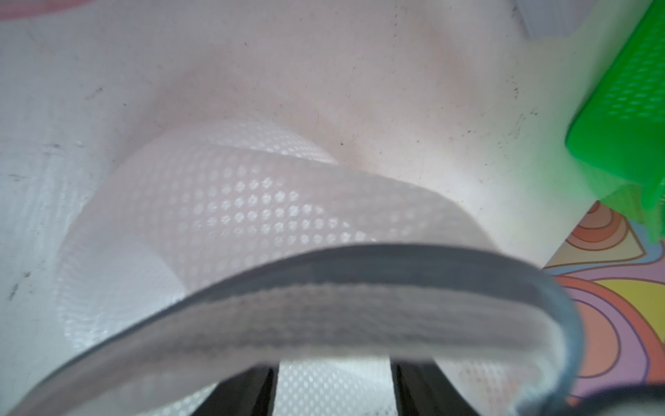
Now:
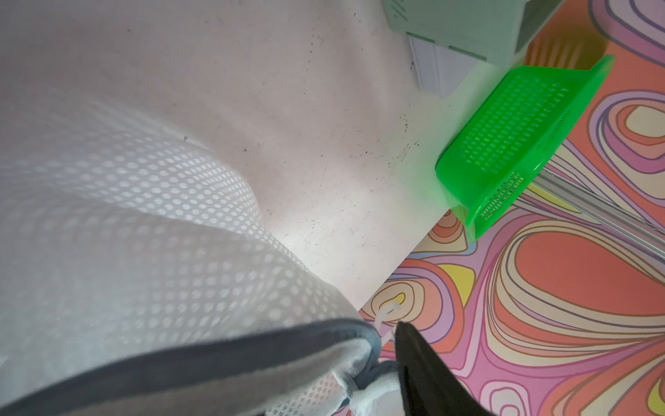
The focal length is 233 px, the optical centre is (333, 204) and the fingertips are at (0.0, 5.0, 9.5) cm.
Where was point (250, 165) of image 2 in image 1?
[347, 160]
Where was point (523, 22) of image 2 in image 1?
out of view
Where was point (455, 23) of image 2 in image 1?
out of view
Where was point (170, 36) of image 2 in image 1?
[274, 39]
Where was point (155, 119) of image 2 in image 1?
[269, 120]
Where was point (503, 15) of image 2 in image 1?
out of view
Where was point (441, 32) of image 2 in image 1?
out of view
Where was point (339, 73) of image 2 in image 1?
[427, 41]
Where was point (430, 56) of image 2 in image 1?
out of view
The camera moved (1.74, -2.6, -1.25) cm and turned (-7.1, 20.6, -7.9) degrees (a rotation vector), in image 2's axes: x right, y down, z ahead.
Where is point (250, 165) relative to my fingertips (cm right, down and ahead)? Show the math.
In image 1: (347, 160)
Lens distortion: small
With the camera's turn undone = (347, 160) rotated by (7.1, -20.6, 7.9) degrees = (269, 123)
Disparity in y = 123 − 165 = -42 px
Pixels from centre = 123 − 204 = -81 px
Depth = (focal length × move down − pixels from centre × move ahead) / disparity = (233 × (-2.6) − (-81) × (-1.25)) / (-42) = (-605.8 − 101.25) / (-42) = -707.05 / (-42) = 16.8 cm
Right of the camera ≈ -6.0 cm
Down from the camera ≈ -2.6 cm
Offset = (right, down, depth) − fingertips = (-6.0, -2.6, 16.8) − (0.0, 5.0, 9.5) = (-6.0, -7.6, 7.3) cm
Would closing now pinch that exact spot? no
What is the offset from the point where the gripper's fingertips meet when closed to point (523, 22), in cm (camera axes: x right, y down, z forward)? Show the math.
In image 1: out of view, so can't triangulate
Estimated depth ≈ 12.7 cm
Right of the camera ≈ 10.4 cm
Down from the camera ≈ -9.4 cm
Offset = (right, down, depth) − fingertips = (10.4, -9.4, 12.7) − (0.0, 5.0, 9.5) = (10.4, -14.4, 3.2) cm
Would closing now pinch that exact spot? no
